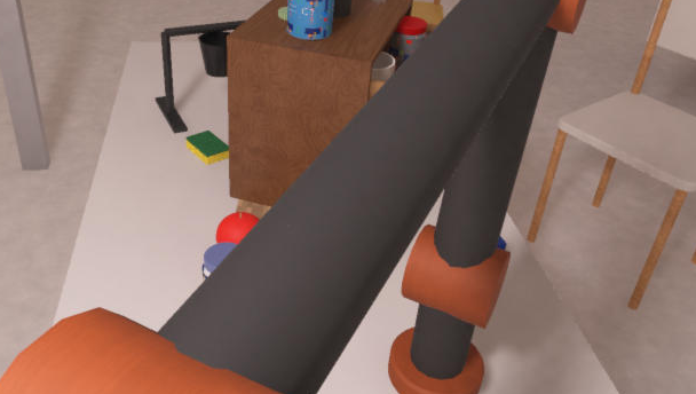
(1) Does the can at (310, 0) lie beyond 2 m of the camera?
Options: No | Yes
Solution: No
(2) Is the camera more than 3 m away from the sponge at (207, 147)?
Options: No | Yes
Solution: No
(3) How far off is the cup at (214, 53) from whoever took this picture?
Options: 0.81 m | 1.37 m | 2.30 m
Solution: 1.37 m
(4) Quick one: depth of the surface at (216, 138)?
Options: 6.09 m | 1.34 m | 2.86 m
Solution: 1.34 m
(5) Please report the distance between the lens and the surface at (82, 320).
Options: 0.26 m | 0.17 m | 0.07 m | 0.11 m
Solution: 0.26 m
